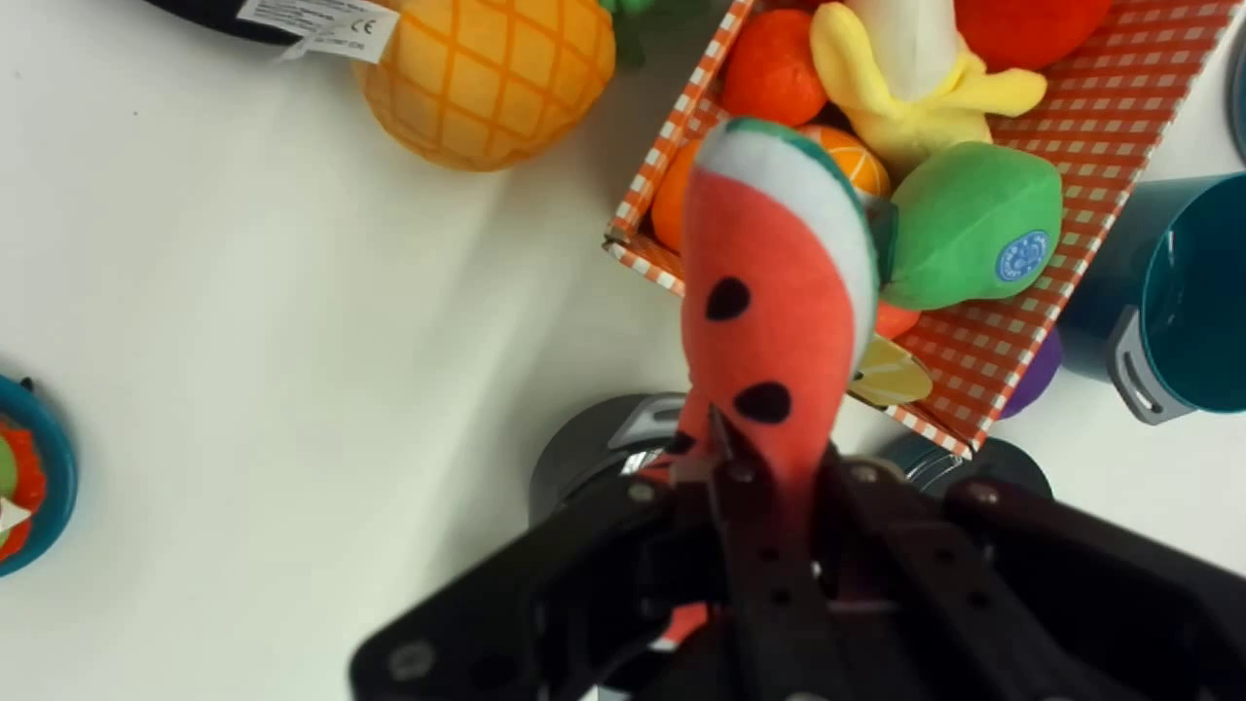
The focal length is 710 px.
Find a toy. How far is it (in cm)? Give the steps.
Location: (491, 74)
Endpoints: (361, 85), (604, 85)
Size in the image = 604 - 361 = 243 px
True size ≈ 9.1 cm
Depth = focal length · true size / size in the image = 710 · 9.1 / 243 = 26.6 cm
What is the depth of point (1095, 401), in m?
0.429
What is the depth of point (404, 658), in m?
0.085
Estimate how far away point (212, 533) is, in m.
0.333
